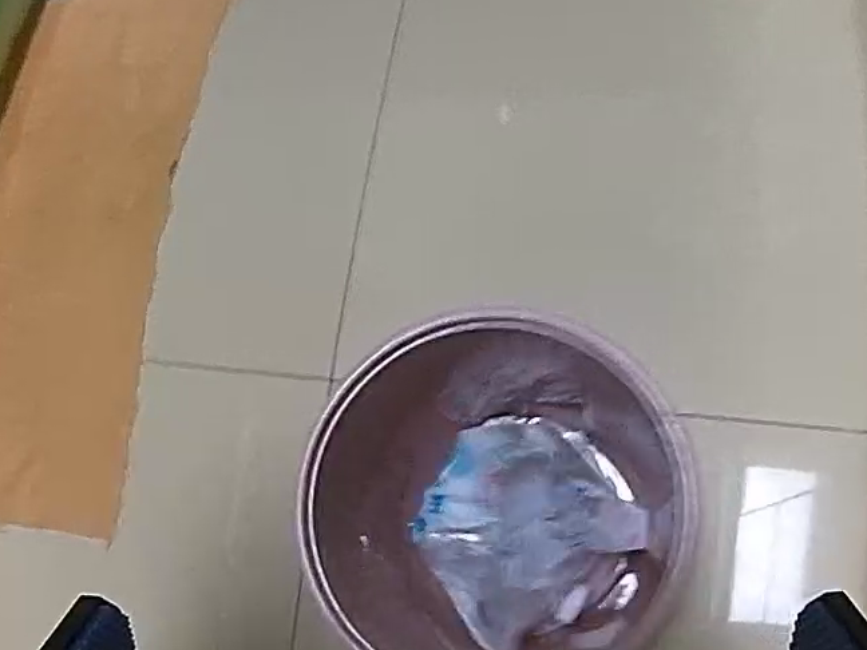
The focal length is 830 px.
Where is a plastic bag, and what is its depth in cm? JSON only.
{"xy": [526, 524], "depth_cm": 54.0}
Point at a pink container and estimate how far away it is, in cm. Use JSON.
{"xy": [386, 434], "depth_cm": 50.8}
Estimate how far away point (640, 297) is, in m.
0.637
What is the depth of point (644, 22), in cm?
69.0
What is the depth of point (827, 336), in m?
0.605
